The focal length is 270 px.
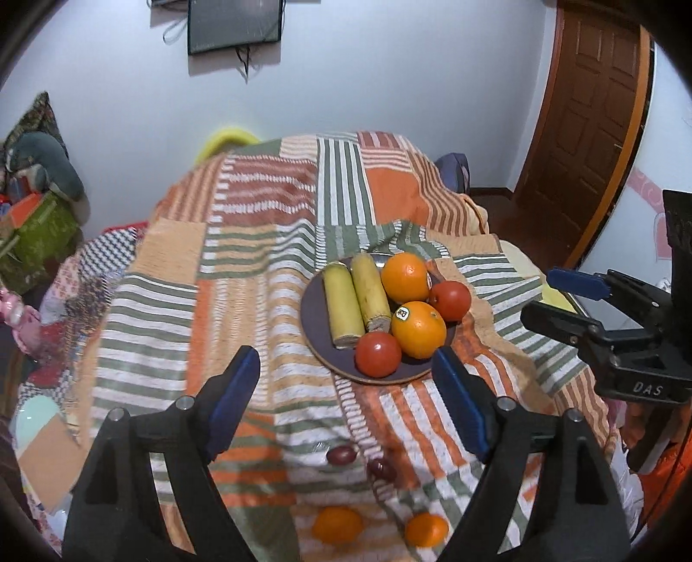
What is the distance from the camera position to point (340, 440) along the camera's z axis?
0.701ft

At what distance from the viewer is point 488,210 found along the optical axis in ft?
5.87

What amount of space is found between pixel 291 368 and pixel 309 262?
172 millimetres

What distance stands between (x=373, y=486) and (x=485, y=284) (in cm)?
31.3

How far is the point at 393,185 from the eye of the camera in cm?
52.4

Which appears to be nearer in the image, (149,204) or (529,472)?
(529,472)

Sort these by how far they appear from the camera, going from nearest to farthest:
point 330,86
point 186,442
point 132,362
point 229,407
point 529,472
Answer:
point 186,442 → point 229,407 → point 529,472 → point 132,362 → point 330,86

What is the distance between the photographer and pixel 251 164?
1.530ft

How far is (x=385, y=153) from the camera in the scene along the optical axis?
1.975 ft

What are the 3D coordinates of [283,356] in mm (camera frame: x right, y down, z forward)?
(-66, 81, 264)

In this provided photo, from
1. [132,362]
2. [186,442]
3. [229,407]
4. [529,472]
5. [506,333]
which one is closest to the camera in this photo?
[186,442]

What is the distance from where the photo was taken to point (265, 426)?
0.720 feet

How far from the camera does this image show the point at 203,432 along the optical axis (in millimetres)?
64

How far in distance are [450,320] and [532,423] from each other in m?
0.24

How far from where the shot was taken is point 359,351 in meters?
0.26

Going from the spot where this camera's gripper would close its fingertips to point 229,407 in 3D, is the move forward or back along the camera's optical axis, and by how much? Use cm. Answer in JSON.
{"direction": "back", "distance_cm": 5.0}

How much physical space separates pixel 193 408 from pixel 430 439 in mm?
221

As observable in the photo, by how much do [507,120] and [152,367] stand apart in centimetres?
225.9

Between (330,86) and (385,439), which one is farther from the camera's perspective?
(330,86)

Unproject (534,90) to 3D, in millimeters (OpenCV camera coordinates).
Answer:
(1466, -1476, 1268)

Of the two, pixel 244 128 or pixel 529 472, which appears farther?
pixel 244 128

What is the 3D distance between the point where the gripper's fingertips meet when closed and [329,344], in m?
0.16

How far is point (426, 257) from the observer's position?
0.40 meters

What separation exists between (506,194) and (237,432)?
8.192 feet

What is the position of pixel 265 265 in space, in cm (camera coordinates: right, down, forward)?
(-11.4, -1.9, 36.4)

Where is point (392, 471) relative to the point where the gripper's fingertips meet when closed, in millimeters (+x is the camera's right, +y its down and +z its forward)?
(40, 133, 54)

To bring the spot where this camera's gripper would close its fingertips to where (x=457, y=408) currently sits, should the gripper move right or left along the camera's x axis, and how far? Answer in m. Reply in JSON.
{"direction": "right", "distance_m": 0.042}
